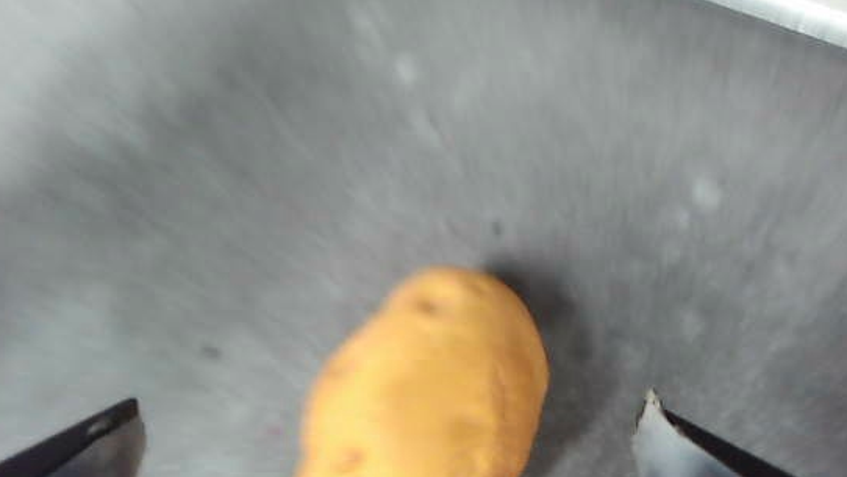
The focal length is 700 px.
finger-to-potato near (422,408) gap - 5.5 cm
